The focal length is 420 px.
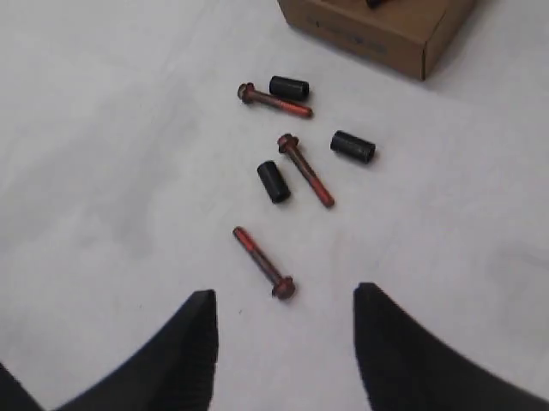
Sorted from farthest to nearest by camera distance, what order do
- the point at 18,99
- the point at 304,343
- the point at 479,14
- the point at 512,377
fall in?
the point at 18,99
the point at 479,14
the point at 304,343
the point at 512,377

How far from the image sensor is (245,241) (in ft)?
1.15

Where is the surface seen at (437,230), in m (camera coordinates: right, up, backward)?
(0.118, -0.033, -0.319)

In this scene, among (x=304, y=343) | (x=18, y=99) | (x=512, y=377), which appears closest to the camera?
(x=512, y=377)

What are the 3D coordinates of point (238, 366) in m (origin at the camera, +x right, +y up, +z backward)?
(-0.033, -0.140, -0.331)

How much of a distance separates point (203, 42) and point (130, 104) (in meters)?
0.10

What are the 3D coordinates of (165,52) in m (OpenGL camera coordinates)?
(-0.124, 0.145, -0.455)

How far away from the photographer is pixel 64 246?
0.42 metres

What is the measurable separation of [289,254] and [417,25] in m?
0.23

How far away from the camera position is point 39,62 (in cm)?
51.0

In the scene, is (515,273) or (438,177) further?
(438,177)

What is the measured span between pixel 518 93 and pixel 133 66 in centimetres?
37.5

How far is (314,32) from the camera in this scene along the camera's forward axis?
0.39 m

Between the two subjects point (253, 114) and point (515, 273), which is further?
point (253, 114)

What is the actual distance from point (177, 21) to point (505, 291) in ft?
1.33

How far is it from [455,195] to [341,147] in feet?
0.31

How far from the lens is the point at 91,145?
1.468 ft

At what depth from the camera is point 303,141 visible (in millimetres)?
376

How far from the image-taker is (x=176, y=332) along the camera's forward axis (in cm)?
9.2

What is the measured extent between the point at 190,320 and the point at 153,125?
363 mm

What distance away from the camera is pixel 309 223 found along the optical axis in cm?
35.0

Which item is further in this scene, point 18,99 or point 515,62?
point 18,99

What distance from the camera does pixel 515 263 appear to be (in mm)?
297
